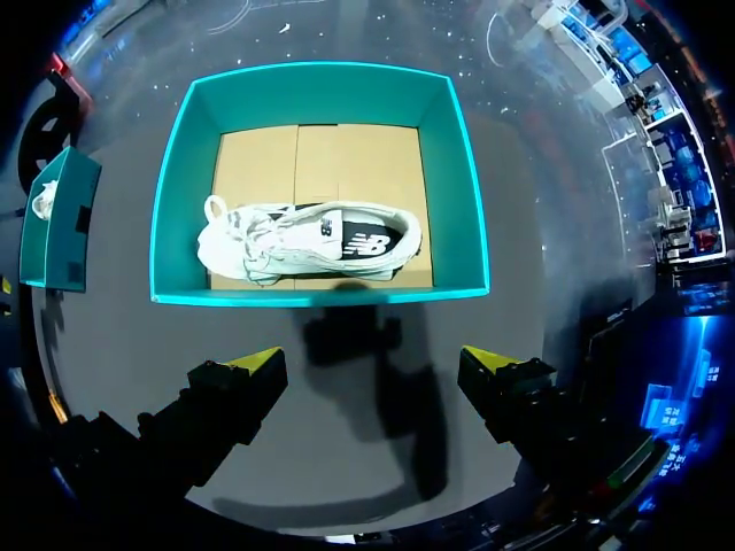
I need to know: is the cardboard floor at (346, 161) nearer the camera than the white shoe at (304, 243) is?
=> no
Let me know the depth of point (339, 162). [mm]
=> 360 mm
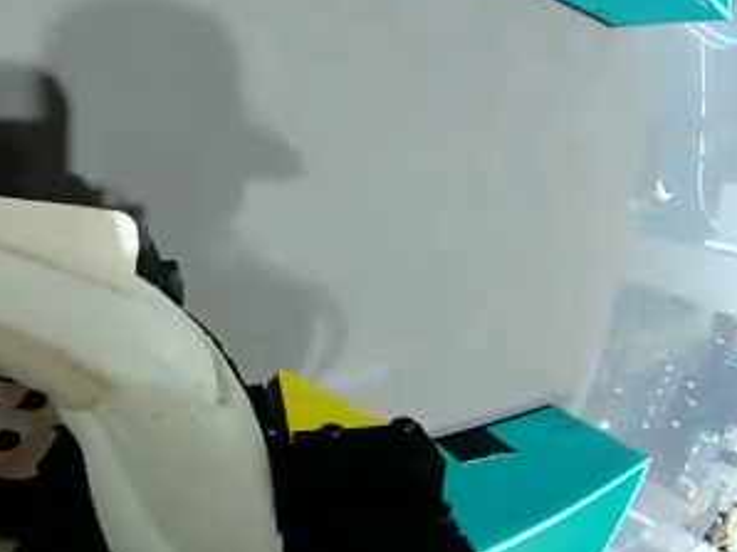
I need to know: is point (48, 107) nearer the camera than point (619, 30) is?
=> yes
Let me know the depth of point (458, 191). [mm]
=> 394 mm
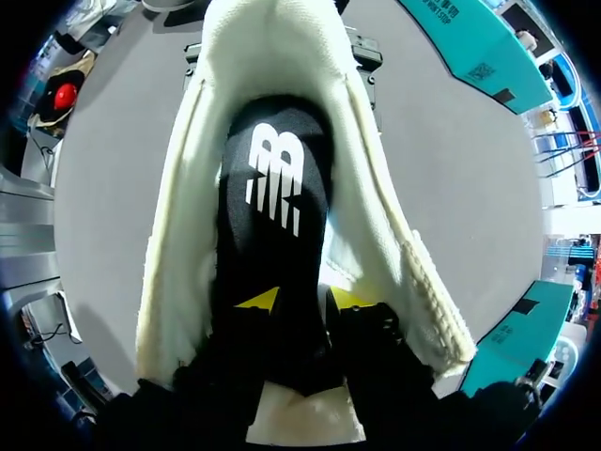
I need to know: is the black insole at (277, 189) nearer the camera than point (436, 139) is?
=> yes
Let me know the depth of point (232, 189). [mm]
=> 100 mm
